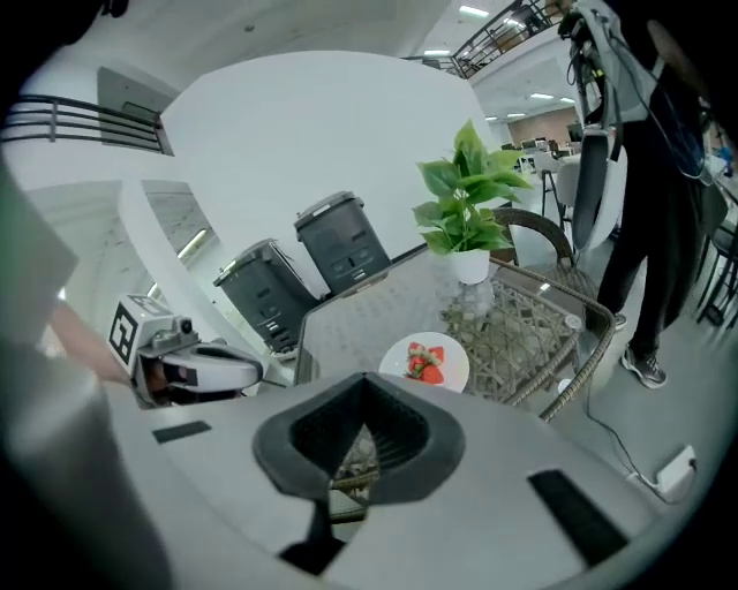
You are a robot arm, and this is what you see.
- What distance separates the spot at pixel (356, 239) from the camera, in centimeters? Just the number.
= 132.8
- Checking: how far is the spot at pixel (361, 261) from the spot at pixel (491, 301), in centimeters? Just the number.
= 114.5
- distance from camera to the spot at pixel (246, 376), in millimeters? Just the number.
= 147
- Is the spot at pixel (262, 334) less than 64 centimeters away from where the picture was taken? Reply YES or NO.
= NO
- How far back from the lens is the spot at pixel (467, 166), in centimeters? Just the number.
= 22.3
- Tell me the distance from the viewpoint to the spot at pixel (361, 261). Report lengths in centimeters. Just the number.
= 139.6
